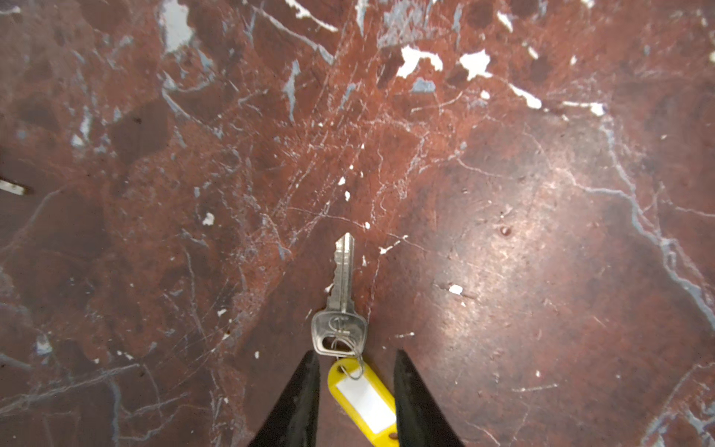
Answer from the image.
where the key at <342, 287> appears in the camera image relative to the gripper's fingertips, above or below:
above
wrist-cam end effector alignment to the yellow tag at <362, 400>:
0.004 m to the right / 0.032 m down
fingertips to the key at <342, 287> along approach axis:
0.026 m
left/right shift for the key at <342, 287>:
0.005 m to the left
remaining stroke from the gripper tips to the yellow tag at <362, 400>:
0.007 m
